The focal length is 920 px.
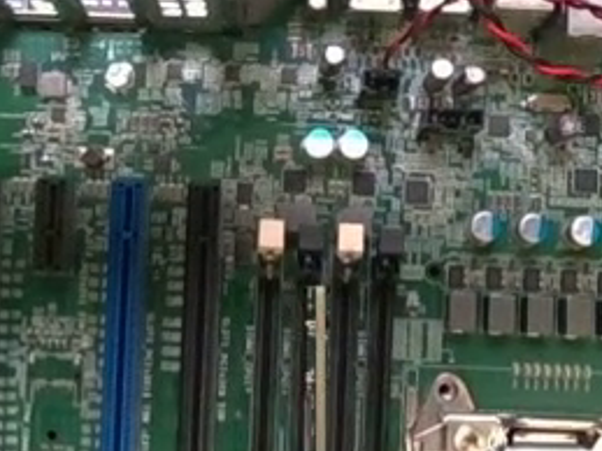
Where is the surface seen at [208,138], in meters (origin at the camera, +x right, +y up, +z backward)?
(-0.026, 0.024, -0.255)

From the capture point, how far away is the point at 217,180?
253 millimetres

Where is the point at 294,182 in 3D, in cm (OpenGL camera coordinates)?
(-0.2, 1.2, -25.5)

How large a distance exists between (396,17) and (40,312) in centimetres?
12.5

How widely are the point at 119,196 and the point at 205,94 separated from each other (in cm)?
3.8

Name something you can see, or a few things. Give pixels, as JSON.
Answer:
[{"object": "ram", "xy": [319, 401]}]

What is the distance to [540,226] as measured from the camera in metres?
0.247

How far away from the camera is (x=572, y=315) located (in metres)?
0.248

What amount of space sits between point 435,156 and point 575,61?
46 mm

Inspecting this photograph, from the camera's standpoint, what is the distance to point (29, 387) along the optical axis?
0.247 m

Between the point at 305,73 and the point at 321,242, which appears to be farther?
the point at 305,73

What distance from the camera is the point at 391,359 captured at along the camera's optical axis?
9.87 inches

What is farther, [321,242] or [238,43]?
[238,43]

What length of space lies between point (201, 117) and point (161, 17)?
2.9cm

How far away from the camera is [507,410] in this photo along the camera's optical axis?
0.250 metres

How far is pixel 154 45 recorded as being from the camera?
257 mm

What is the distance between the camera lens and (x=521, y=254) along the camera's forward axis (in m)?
0.255
